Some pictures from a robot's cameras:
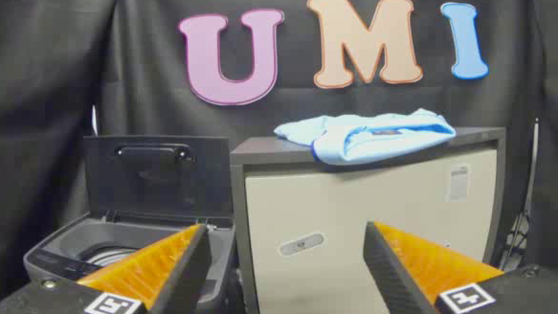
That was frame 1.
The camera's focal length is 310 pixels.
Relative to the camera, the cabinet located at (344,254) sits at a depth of 15 in.
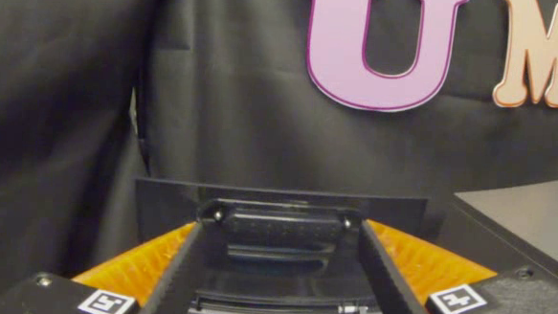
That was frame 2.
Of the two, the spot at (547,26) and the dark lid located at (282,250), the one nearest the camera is the dark lid located at (282,250).
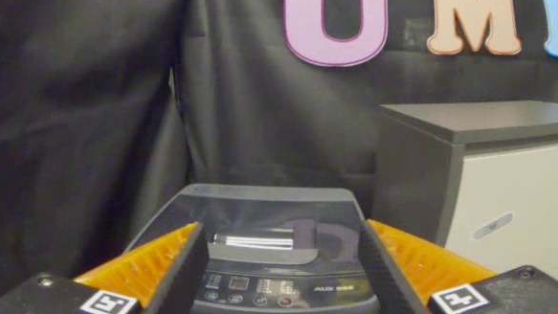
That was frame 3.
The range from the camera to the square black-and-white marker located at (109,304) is 3 in.
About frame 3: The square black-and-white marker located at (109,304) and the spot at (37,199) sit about 15 in from each other.
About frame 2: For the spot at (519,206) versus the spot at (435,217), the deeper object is the spot at (435,217).
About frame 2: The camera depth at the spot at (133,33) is 16 in.
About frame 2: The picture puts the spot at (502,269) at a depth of 10 in.
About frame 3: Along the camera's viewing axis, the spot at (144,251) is 5 in out.
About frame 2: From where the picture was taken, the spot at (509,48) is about 19 in away.
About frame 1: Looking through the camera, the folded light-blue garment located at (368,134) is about 14 in away.
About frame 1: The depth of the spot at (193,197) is 25 in.
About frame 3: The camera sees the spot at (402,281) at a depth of 4 in.
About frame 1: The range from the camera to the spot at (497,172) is 15 in.
